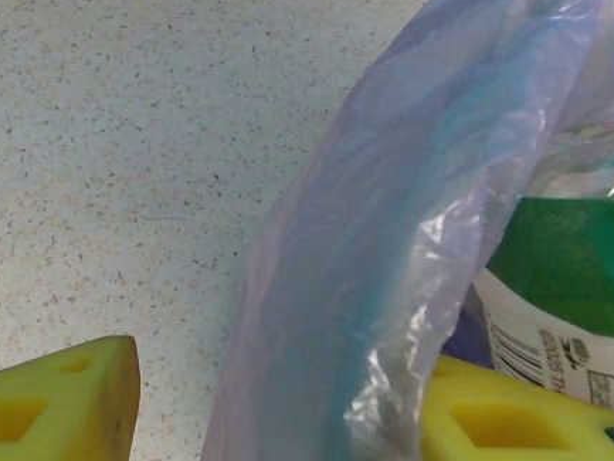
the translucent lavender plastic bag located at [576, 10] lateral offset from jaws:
3.8 cm to the right.
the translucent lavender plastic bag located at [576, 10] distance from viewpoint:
6.4 cm.
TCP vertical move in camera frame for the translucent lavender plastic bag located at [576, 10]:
Up.
